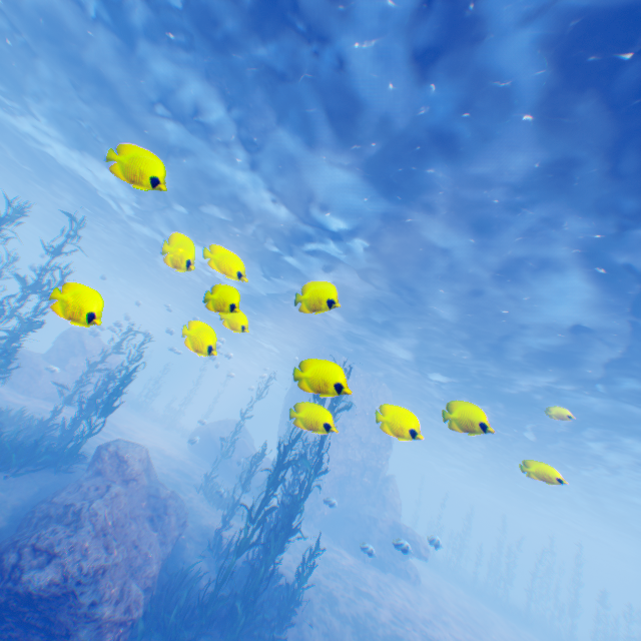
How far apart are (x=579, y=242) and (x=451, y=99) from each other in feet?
18.2

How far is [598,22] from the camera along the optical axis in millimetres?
5602

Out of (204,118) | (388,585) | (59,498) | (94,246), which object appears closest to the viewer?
(59,498)

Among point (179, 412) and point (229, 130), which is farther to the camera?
point (179, 412)

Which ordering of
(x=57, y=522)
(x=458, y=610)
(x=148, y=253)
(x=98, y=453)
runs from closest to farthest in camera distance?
(x=57, y=522)
(x=98, y=453)
(x=458, y=610)
(x=148, y=253)

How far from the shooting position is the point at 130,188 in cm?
1936

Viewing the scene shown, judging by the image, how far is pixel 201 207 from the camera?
17.4 metres

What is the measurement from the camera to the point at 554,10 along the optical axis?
5715mm

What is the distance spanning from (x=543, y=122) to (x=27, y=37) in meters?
18.2

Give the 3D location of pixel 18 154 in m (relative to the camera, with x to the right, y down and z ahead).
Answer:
(-21.49, -11.80, 22.81)

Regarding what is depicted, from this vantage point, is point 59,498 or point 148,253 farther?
point 148,253

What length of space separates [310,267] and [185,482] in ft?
44.8

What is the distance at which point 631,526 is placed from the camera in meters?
33.5

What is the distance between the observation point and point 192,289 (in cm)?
3244

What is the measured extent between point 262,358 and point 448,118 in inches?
1646

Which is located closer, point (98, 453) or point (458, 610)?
point (98, 453)

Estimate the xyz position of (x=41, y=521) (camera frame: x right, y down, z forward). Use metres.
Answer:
(-6.72, 4.84, 7.73)

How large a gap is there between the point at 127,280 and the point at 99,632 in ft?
145

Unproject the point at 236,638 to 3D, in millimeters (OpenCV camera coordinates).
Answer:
(-2344, 8914, 8984)

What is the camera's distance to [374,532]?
2208 cm

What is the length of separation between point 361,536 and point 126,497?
17977 mm

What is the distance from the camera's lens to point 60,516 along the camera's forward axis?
766 centimetres

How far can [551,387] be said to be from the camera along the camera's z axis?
663 inches
